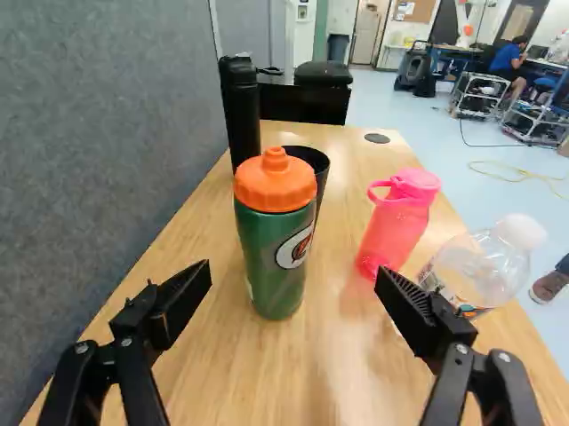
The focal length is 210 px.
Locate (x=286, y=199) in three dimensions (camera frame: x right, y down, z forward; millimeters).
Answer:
(-4, -17, 160)

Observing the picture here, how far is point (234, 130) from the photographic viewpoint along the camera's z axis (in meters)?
0.45

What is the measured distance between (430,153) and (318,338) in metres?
2.80

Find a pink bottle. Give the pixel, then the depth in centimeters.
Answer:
(396,221), 26.1 centimeters

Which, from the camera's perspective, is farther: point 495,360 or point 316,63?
point 316,63

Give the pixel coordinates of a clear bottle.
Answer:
(480,267)

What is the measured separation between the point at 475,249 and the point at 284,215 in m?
0.16

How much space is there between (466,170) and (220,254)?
2.65 metres

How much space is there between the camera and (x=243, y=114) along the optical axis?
0.43m

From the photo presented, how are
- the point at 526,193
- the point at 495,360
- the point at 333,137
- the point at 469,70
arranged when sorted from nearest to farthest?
the point at 495,360
the point at 333,137
the point at 526,193
the point at 469,70

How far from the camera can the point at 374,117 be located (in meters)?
3.25

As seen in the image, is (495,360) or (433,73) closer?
(495,360)

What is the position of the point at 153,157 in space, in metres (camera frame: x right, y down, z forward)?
(-0.258, -0.120, 0.391)

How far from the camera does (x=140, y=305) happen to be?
0.12 metres

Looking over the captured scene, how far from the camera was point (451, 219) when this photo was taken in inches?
17.72

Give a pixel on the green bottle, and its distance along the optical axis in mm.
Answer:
(276, 257), 194 mm

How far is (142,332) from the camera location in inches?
4.20

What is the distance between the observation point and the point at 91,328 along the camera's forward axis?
26.7 cm

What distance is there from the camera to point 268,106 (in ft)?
3.22

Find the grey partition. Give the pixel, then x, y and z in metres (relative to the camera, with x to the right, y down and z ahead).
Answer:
[107,161], at (-0.267, -0.088, 0.301)

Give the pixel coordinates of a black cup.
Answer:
(320,177)

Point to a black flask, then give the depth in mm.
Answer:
[240, 107], 419 mm

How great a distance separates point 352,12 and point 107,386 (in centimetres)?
763.2
